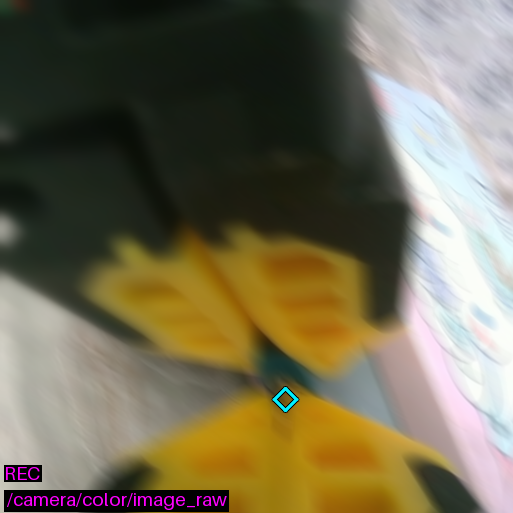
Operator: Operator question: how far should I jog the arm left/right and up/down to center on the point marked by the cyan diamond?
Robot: right by 0.0 inches; up by 0.3 inches
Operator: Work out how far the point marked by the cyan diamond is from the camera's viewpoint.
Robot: 3.4 inches
